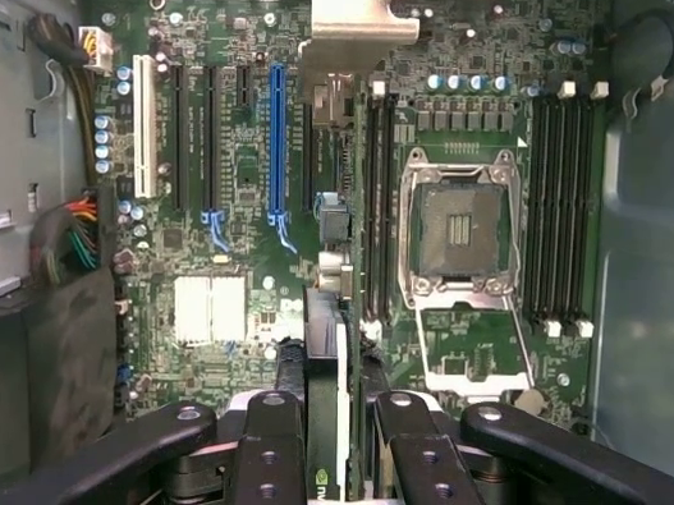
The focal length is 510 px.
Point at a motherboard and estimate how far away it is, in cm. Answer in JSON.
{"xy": [229, 173], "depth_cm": 31.7}
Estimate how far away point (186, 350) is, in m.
0.327
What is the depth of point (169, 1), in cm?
30.8
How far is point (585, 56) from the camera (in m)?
0.310
